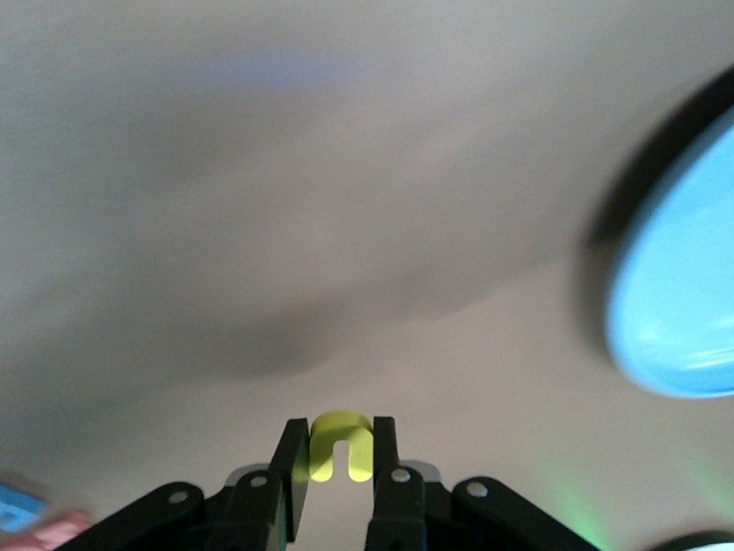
Operator: what is distance of the small yellow letter at (322, 452) to the camera
Roughly is fine. Write numbers in words.
Robot: fifteen centimetres
Operator: So how far away from us is the spot at (279, 365) in this picture? Roughly is fine. Write numbers in words.
Robot: twenty-three centimetres
Operator: Would you say the spot at (129, 95) or the spot at (13, 327) is farther from the camera?
Robot: the spot at (13, 327)
